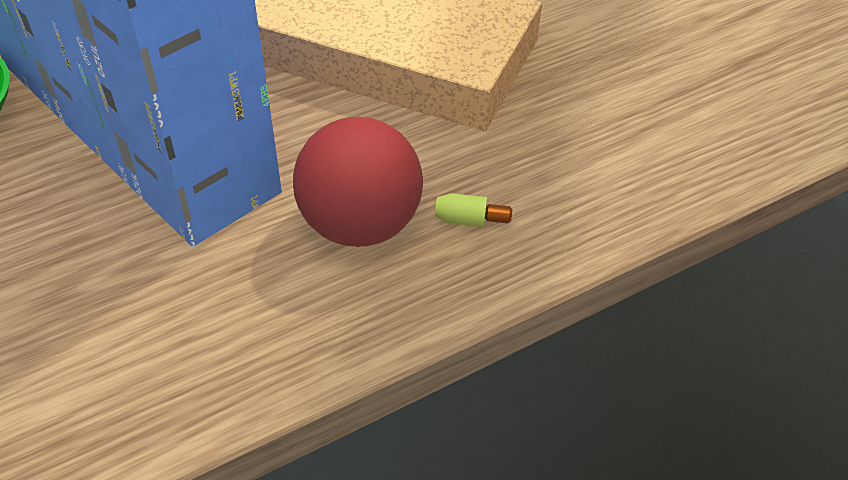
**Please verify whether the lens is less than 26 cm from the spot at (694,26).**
No

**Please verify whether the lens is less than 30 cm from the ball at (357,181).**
No

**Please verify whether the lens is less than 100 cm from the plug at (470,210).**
Yes

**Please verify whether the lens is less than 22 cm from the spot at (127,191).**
No

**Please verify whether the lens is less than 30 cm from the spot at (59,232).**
No

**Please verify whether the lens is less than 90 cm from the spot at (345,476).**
No

